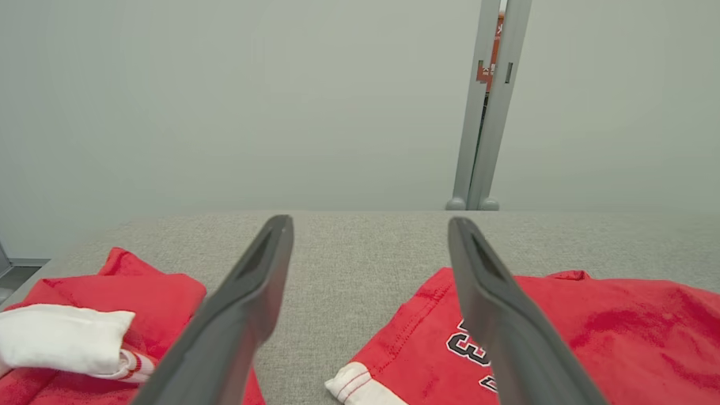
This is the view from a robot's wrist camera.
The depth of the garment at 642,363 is 23.7 cm.
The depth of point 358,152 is 72.0 cm.
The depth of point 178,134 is 69.9 cm.
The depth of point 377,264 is 35.2 cm.
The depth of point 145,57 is 63.7 cm.
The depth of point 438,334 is 26.9 cm.
